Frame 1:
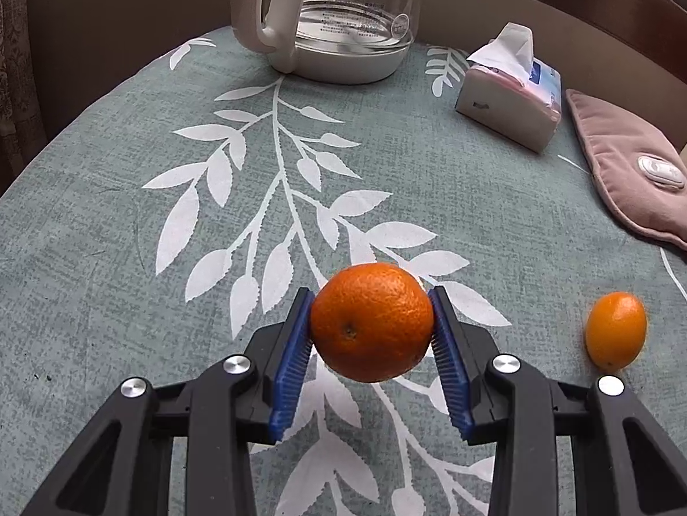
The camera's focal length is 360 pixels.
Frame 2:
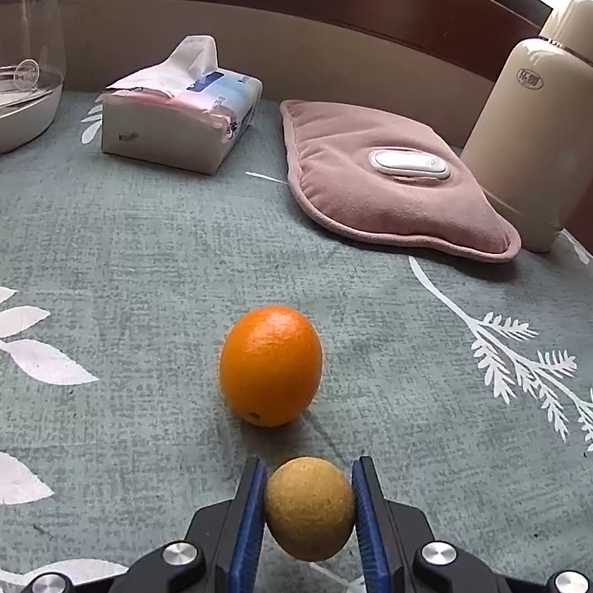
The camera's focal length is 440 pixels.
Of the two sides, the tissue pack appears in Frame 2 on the left.
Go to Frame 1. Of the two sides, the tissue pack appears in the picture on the right.
